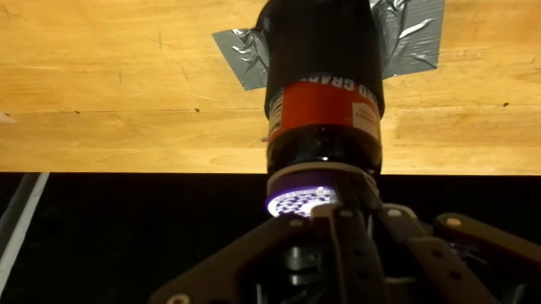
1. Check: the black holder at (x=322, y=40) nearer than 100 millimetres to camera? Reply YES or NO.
NO
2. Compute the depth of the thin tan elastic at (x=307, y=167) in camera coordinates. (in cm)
~18.5 centimetres
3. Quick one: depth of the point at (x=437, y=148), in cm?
~40.0 centimetres
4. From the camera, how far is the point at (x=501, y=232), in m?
~0.113 metres
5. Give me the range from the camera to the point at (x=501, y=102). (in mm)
~316 millimetres
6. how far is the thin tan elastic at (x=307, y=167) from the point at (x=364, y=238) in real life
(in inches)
~3.2 inches
